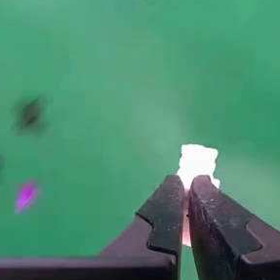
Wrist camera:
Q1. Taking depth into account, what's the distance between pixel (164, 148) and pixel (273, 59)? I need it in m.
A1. About 0.092 metres, straight-line.

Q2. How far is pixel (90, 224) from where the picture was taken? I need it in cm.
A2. Approximately 25.8 centimetres.

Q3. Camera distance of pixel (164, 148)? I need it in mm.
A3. It's about 225 millimetres away.

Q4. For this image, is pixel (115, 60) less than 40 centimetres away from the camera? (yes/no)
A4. Yes

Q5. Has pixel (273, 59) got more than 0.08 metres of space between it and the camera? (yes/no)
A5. Yes

